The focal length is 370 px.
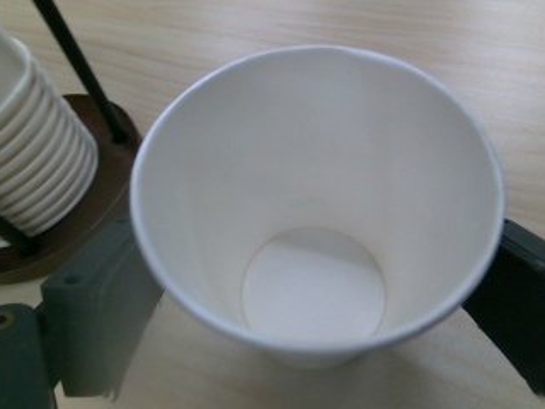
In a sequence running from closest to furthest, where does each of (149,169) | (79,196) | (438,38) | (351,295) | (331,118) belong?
(149,169) < (331,118) < (351,295) < (79,196) < (438,38)

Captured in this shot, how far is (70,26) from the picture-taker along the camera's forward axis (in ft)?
0.888

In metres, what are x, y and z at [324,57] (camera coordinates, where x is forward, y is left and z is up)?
(0.081, -0.011, 0.032)

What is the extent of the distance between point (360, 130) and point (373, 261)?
55 millimetres

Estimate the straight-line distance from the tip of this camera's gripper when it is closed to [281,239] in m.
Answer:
0.028

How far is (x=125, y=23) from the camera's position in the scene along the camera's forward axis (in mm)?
264

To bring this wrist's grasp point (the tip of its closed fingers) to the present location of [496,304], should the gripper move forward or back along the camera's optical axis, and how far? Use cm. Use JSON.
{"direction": "back", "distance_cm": 3.2}

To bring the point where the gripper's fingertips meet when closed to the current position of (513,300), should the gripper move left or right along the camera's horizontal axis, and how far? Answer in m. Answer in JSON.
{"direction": "right", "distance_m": 0.041}

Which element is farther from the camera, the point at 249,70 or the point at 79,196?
the point at 79,196

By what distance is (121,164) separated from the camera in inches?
6.74

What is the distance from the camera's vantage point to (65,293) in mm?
62

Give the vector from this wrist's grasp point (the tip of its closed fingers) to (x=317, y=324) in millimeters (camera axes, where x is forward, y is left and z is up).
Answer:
(3, -5, -31)

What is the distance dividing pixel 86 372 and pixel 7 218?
10.0cm

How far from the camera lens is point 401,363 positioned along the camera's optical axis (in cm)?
12.5

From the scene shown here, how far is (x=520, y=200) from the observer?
0.504 feet

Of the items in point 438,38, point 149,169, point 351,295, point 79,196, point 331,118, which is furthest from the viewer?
point 438,38

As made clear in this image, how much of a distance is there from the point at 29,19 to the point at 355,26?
0.806ft

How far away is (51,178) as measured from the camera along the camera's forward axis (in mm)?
146

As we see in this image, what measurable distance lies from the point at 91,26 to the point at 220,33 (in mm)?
101

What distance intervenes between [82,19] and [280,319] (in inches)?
10.79

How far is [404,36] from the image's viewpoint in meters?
0.221

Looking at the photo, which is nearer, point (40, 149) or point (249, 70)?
point (249, 70)

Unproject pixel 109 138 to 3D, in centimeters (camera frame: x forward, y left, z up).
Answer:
(18.0, 7.9, 3.2)

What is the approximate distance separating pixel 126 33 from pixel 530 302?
276 millimetres

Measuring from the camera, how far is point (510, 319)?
0.077m

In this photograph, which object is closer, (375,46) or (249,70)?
(249,70)

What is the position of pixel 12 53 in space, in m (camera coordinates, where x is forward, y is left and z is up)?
(0.127, 0.090, 0.052)
